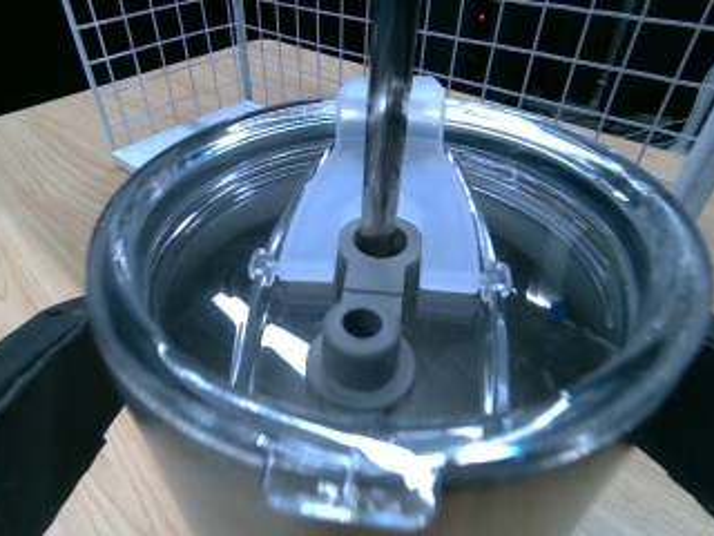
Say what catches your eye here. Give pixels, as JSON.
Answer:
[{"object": "metal straw", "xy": [391, 101]}, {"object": "steel tumbler", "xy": [291, 492]}]

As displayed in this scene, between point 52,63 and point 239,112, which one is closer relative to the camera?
point 239,112

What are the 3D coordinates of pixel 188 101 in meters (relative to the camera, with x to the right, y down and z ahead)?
(-0.185, -0.183, 0.518)

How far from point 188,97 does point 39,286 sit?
1.023ft

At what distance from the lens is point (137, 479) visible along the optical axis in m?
0.203

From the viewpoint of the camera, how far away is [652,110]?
6.488 ft

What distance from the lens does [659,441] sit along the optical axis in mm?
77

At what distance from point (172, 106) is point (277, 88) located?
0.122 meters

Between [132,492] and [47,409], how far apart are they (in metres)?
0.165

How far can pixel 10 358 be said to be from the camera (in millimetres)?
61

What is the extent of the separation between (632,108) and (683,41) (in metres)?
0.262

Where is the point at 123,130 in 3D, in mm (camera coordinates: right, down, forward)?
(-231, -136, 461)

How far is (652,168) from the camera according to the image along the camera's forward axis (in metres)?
0.414

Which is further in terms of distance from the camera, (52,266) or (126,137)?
(126,137)

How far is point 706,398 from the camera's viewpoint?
7.0 cm

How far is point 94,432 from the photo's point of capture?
0.239ft

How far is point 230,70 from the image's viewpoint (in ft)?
1.946
